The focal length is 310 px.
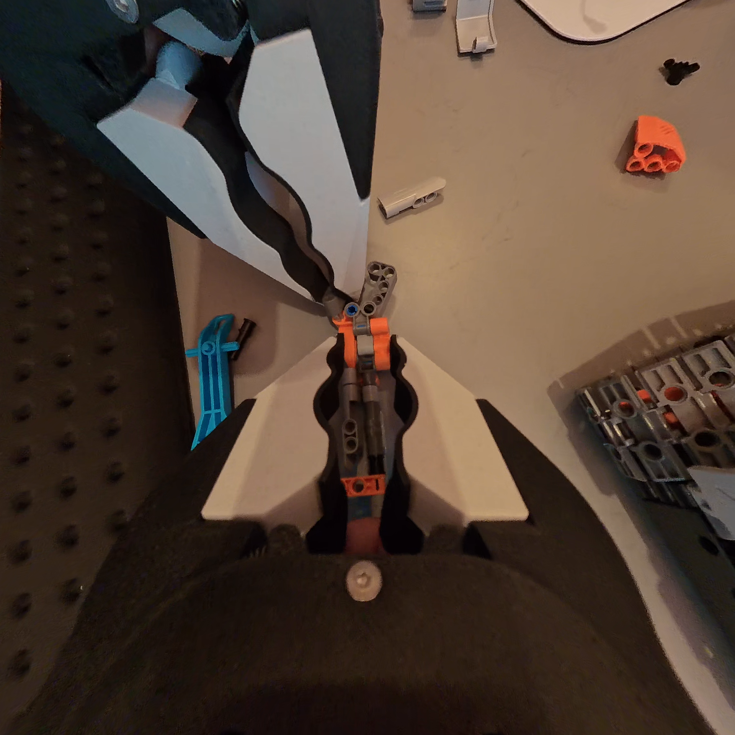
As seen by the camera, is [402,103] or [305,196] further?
[402,103]

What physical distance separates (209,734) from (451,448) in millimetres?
62

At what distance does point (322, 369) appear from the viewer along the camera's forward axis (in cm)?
10.6

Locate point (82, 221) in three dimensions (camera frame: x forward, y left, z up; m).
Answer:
(0.181, 0.167, 0.086)

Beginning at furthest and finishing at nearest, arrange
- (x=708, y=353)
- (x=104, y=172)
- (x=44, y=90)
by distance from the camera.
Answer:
(x=104, y=172) → (x=708, y=353) → (x=44, y=90)

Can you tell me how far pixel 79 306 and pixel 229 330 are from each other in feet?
0.26

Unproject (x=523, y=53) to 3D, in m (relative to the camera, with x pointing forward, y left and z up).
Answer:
(0.204, -0.103, 0.208)

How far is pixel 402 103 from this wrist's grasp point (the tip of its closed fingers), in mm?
170

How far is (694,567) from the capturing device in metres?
0.11

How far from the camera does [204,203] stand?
3.99 inches

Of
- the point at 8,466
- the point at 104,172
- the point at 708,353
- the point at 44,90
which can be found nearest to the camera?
the point at 44,90

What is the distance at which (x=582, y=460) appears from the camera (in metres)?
0.14

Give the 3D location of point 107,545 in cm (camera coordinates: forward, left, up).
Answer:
(13.4, 11.3, -7.8)

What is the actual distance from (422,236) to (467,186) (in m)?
0.04

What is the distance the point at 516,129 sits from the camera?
19.0cm

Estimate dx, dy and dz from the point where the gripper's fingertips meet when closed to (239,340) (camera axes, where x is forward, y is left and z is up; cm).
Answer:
(1.6, 7.1, 0.0)

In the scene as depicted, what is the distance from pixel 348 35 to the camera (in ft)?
0.21

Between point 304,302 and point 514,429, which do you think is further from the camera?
point 304,302

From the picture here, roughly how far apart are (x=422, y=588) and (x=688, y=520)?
11.7 centimetres

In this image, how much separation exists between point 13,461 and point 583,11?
0.42 meters

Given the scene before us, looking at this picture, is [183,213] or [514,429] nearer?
[514,429]

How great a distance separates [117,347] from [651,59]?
0.36m

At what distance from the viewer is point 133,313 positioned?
16.5cm

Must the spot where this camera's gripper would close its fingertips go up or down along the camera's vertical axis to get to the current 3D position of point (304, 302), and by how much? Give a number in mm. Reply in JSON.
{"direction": "up", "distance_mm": 23}

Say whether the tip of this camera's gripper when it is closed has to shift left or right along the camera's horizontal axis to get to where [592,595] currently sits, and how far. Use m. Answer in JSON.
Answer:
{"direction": "right", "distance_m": 0.037}

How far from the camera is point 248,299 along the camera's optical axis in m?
0.18

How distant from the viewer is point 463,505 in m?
0.07
